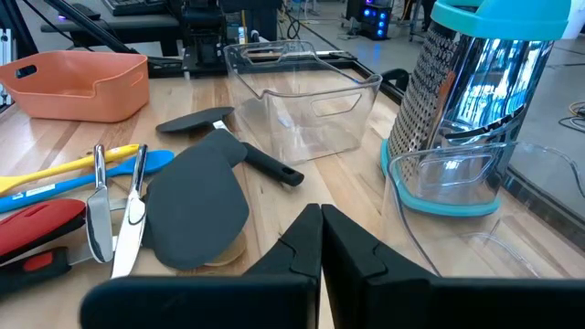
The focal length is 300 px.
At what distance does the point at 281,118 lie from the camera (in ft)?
1.223

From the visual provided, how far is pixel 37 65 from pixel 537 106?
3.501 meters

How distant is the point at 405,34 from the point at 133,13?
15.416 ft

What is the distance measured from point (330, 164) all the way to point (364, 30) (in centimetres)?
483.3

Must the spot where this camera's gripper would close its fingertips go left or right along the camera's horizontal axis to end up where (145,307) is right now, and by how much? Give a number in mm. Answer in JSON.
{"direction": "left", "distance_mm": 28}

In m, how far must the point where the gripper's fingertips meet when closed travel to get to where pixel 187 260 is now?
0.194

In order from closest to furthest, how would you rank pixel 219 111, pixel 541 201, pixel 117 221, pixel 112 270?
pixel 112 270 < pixel 117 221 < pixel 541 201 < pixel 219 111

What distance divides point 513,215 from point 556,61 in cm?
500.0

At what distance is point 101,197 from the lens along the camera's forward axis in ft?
0.973

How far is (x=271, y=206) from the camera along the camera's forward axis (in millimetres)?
343

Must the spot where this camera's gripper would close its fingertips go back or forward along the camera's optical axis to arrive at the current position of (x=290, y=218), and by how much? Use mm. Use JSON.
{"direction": "forward", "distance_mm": 220}

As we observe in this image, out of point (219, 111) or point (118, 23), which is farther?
point (118, 23)

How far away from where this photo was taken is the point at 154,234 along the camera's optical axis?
284 mm

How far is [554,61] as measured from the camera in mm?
3873

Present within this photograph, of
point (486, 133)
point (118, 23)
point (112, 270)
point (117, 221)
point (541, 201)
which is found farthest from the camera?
point (118, 23)

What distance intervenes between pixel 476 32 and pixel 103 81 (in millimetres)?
483

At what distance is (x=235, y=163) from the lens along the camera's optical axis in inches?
12.68

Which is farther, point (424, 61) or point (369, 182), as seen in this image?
point (369, 182)

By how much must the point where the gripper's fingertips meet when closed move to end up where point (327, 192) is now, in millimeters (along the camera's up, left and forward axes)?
(-15, -32, 259)

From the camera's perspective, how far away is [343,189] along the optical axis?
14.71 inches

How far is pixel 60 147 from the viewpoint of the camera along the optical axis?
1.407ft

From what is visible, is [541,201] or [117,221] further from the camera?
[541,201]

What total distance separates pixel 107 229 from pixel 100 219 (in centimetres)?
1.4

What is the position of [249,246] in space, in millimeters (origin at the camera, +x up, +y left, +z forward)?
(-81, 43, 295)

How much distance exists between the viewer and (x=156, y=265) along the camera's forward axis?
10.72 inches

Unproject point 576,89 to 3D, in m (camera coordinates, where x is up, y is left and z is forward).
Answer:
(0.808, -2.994, 3.092)

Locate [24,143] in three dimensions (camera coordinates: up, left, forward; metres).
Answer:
(0.032, 0.398, 0.432)
